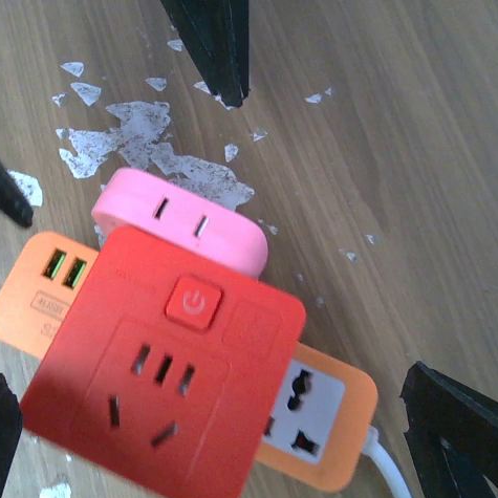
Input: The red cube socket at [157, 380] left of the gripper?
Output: Yes
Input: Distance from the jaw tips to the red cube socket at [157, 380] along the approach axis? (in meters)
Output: 0.009
